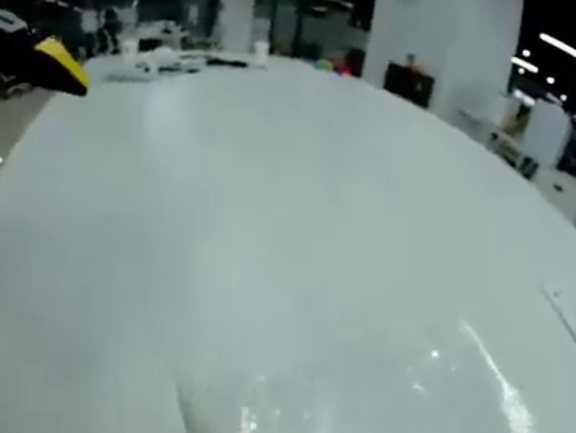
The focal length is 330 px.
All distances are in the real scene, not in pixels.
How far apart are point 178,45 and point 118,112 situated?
14.779ft

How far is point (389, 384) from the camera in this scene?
0.162m

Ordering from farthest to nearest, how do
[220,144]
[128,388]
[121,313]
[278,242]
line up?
[220,144], [278,242], [121,313], [128,388]

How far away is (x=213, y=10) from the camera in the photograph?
4255mm

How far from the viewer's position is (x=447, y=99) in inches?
85.75

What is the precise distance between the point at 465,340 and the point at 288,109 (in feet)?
1.616

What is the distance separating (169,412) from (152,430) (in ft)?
0.041

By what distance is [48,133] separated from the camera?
1.183ft

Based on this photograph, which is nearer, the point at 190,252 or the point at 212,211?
the point at 190,252

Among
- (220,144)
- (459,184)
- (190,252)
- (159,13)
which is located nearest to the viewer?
(190,252)

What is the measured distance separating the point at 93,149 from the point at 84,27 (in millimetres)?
5109

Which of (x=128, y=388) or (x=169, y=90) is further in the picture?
(x=169, y=90)

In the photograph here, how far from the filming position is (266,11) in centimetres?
440.2

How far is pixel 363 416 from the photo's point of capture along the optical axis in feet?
0.465

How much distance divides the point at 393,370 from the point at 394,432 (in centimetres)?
3.9

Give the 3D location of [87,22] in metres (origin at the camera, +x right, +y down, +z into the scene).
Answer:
(-2.689, -3.137, 3.601)

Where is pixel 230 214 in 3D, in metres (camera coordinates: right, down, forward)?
(-0.046, -0.002, 0.261)

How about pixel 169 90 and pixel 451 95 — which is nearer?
pixel 169 90

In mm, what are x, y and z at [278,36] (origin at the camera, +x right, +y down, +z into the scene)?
(10, -2827, 4559)

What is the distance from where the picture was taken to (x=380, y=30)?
8.047 ft

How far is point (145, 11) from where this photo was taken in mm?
3941

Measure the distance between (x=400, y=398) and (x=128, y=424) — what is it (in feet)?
0.473

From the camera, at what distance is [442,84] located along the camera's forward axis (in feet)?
6.949
